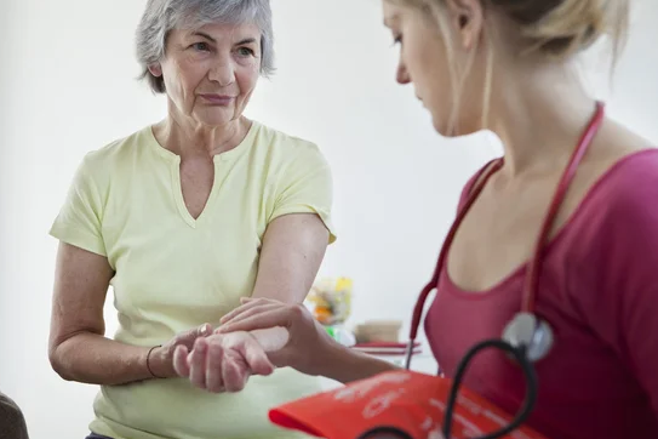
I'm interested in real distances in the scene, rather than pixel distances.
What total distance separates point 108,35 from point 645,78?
73.6 inches

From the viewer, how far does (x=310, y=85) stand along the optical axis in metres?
3.67

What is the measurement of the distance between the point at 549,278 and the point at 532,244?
58 mm

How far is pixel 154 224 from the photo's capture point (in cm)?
186

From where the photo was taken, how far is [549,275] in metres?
1.00

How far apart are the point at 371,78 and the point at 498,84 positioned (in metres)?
2.62

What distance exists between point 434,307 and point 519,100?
0.88 ft

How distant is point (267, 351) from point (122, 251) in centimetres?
57

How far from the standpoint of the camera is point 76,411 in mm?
3528

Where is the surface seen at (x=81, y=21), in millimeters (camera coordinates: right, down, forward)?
(-863, -691, 3551)

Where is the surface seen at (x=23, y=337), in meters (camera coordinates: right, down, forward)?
(-1.06, 0.41, 3.54)

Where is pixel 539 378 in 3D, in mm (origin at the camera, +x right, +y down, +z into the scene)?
(210, 159, 1015)

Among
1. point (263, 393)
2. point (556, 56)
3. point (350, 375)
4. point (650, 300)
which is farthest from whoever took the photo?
point (263, 393)

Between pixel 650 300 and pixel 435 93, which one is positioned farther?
pixel 435 93

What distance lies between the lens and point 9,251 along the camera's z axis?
3.52 meters

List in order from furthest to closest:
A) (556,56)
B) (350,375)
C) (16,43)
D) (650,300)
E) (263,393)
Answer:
(16,43), (263,393), (350,375), (556,56), (650,300)

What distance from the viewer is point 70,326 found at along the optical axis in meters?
1.89

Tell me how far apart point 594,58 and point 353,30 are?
2.59 meters

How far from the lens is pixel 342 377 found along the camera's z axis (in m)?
1.34

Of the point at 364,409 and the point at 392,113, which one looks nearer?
the point at 364,409

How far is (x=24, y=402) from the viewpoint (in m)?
3.53

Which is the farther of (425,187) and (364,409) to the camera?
(425,187)

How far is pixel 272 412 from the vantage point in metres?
1.02
